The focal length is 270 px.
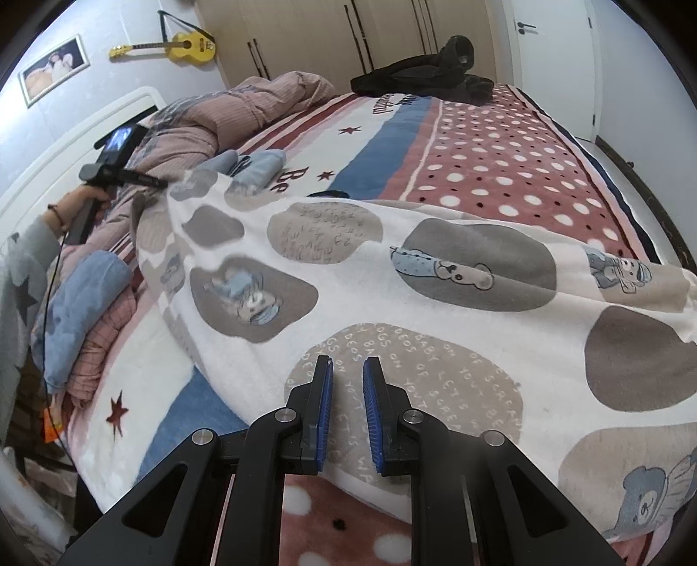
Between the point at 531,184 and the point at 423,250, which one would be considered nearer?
the point at 423,250

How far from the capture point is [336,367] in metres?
0.133

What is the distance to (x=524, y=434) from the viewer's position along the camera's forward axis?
92 mm

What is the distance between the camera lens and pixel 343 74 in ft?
4.552

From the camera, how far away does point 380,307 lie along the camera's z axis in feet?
0.514

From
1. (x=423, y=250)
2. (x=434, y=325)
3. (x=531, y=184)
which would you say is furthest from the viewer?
(x=531, y=184)

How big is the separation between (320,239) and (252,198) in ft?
0.332

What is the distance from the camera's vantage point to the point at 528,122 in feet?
1.205

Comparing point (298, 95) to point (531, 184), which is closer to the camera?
point (531, 184)

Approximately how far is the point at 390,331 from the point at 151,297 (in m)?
0.307

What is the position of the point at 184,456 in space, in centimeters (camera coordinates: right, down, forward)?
(-4.4, 4.5, 5.5)

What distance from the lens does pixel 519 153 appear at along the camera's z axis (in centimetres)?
28.0

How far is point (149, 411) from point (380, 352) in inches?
7.98

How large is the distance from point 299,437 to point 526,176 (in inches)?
13.39

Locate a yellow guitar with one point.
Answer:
[192, 46]

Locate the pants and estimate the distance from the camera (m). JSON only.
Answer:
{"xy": [436, 296], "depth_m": 0.151}

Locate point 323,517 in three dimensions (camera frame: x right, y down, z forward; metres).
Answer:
(-0.010, 0.115, 0.104)

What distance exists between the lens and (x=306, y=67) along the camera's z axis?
1399 mm

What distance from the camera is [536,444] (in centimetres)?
8.7
